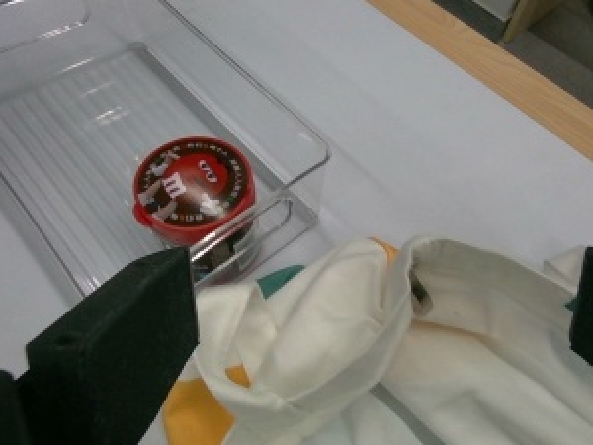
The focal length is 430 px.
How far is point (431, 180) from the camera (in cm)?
35.7
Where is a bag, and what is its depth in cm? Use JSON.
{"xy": [402, 368], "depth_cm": 24.3}
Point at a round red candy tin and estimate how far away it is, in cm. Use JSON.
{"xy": [194, 182], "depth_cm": 23.3}
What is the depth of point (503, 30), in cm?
144.9
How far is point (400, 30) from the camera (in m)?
0.452
